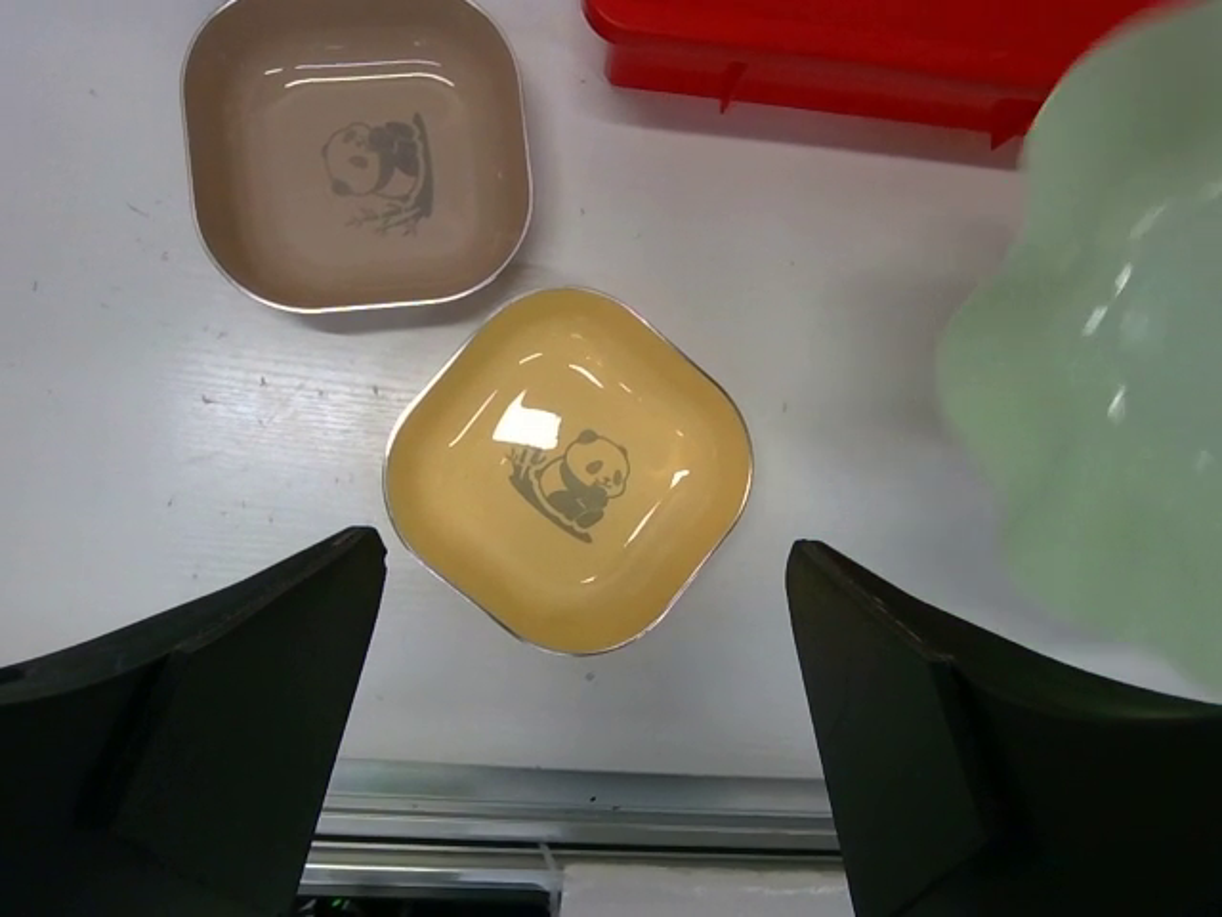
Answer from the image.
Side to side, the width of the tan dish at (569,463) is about 14.3 centimetres.
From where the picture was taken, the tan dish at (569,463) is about 36.0 centimetres away.
